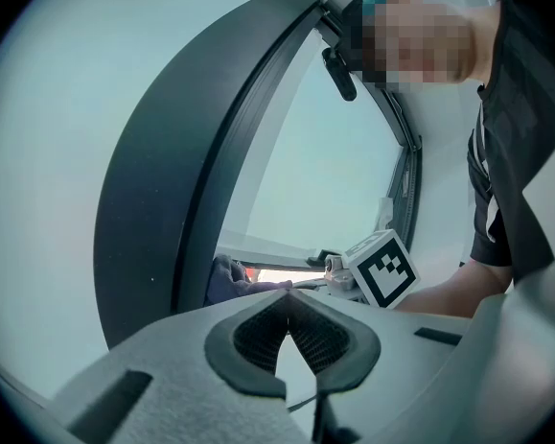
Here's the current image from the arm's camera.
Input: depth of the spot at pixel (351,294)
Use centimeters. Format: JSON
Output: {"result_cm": 12.2}
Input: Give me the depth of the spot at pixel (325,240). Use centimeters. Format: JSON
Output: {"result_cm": 52.8}
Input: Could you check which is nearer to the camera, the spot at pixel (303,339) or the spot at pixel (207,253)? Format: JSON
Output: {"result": "spot at pixel (303,339)"}
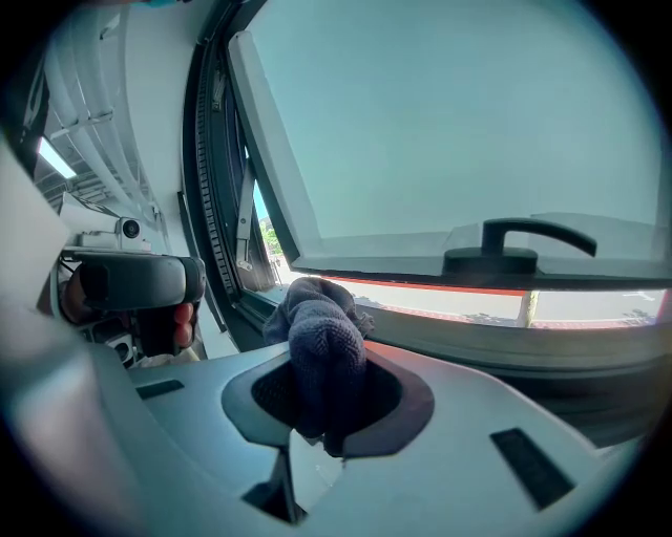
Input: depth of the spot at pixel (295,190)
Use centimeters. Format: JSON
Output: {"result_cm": 32.9}
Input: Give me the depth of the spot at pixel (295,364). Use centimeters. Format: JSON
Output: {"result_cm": 7.4}
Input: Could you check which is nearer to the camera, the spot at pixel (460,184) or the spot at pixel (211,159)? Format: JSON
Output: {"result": "spot at pixel (460,184)"}
